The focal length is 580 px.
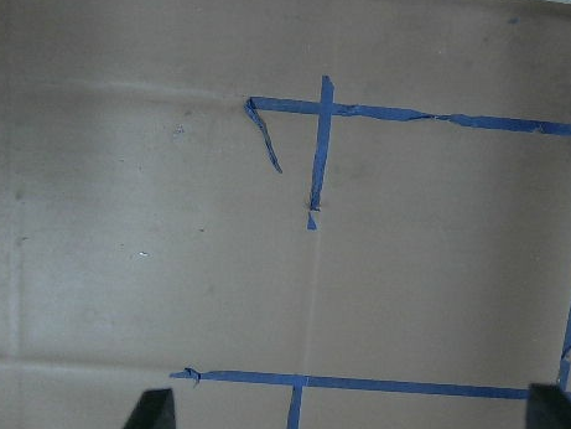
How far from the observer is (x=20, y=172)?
18.65 inches

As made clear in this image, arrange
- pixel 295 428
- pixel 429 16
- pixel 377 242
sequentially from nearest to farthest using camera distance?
pixel 429 16, pixel 377 242, pixel 295 428

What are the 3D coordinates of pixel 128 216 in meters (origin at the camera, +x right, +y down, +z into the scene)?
(-0.130, 0.001, 0.482)

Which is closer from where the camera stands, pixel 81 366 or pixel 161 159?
pixel 161 159

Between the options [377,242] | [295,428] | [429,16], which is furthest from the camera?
[295,428]

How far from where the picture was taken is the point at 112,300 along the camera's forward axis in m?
0.50

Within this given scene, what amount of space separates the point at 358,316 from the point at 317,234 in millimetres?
82

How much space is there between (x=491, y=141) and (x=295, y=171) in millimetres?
164

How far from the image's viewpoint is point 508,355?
511 millimetres

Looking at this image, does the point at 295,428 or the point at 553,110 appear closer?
the point at 553,110

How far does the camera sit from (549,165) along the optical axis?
1.554 feet

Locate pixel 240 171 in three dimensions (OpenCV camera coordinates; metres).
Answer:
(-0.037, -0.035, 0.474)

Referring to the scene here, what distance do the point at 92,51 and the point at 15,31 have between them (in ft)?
0.20

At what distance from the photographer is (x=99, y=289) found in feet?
1.63

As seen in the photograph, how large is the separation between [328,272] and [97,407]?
238 mm

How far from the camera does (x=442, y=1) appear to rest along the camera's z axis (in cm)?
44.4

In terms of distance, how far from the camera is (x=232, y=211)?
48.1cm

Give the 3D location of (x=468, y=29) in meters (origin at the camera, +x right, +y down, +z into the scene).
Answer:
(0.146, -0.148, 0.449)

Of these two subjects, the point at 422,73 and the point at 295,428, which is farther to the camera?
the point at 295,428

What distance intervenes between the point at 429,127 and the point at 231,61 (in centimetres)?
16.9

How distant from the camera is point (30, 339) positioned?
0.51 meters

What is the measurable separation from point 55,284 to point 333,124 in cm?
27.0

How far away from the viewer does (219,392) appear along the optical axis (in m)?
0.52
